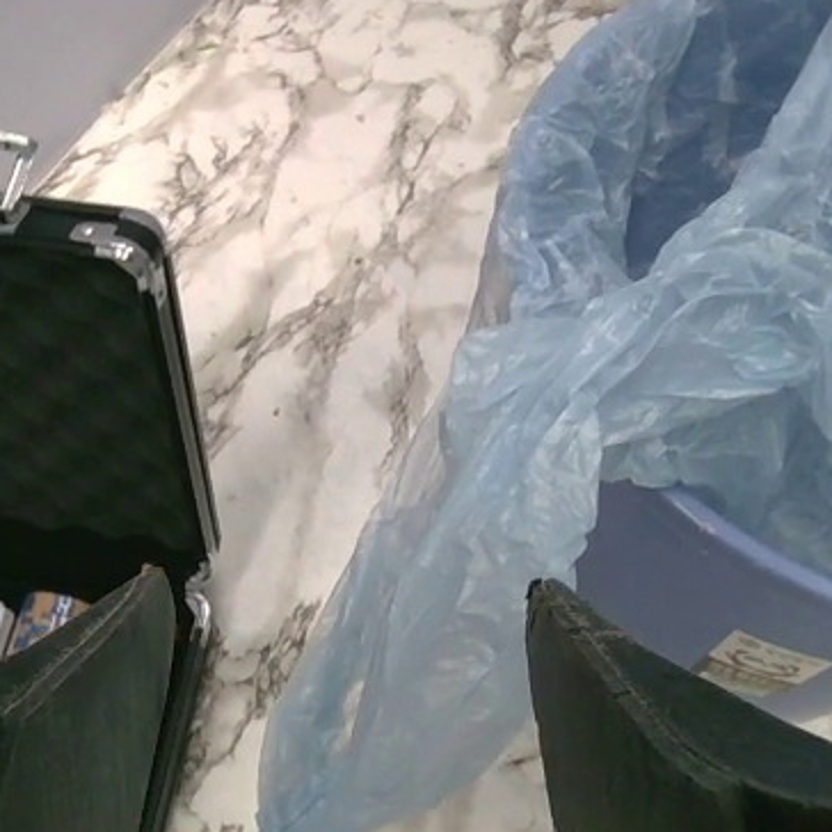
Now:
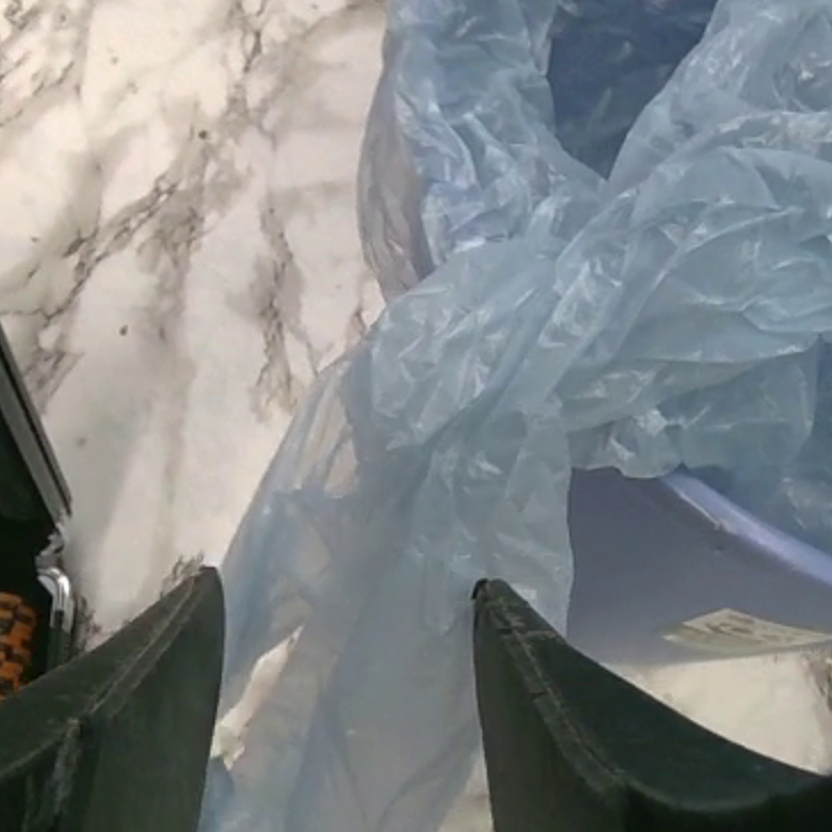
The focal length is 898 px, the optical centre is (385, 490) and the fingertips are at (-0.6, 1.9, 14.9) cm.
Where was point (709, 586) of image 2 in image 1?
[719, 608]
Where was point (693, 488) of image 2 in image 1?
[689, 506]
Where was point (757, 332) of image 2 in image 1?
[740, 379]
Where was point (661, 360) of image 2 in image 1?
[668, 395]
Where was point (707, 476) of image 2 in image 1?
[701, 494]
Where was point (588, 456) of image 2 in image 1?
[611, 470]
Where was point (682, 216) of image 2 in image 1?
[693, 281]
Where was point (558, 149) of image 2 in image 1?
[617, 271]
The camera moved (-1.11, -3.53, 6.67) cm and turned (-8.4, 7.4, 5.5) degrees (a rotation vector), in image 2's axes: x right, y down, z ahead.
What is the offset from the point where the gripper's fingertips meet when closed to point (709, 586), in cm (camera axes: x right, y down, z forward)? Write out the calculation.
Same point in image 1: (719, 608)
Lens distortion: small
With the camera's turn undone = (719, 608) rotated by (8.4, -7.4, -5.5) degrees = (594, 448)
Shift in y = 448 - 586 = -138 px
Pixels from centre = 448 - 490 = -42 px
Depth = (focal length × move down - pixels from centre × move ahead) / shift = (898 × (-3.53) - (-42) × 6.67) / (-138) = (-3169.94 - (-280.14)) / (-138) = -2889.8 / (-138) = 20.9 cm
Right of the camera = (x - centre x) × depth / focal length = (709 - 385) × 20.9 / 898 = 7.5 cm
Down from the camera = (y - centre y) × depth / focal length = (586 - 490) × 20.9 / 898 = 2.2 cm
Offset = (right, down, depth) - fingertips = (7.5, 2.2, 20.9) - (-0.6, 1.9, 14.9) = (8.1, 0.3, 6.0) cm
Would closing now pinch that exact spot? no
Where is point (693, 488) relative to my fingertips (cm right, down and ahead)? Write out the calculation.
Same point in image 1: (689, 506)
Lens distortion: small
With the camera's turn undone = (689, 506) rotated by (8.4, -7.4, -5.5) degrees = (561, 352)
Shift in y = 352 - 488 = -136 px
Pixels from centre = 352 - 490 = -138 px
Depth = (focal length × move down - pixels from centre × move ahead) / shift = (898 × (-3.53) - (-138) × 6.67) / (-136) = (-3169.94 - (-920.46)) / (-136) = -2249.48 / (-136) = 16.5 cm
Right of the camera = (x - centre x) × depth / focal length = (693 - 385) × 16.5 / 898 = 5.7 cm
Down from the camera = (y - centre y) × depth / focal length = (488 - 490) × 16.5 / 898 = 0.0 cm
Offset = (right, down, depth) - fingertips = (5.7, 0.0, 16.5) - (-0.6, 1.9, 14.9) = (6.3, -1.9, 1.6) cm
Would closing now pinch that exact spot? no
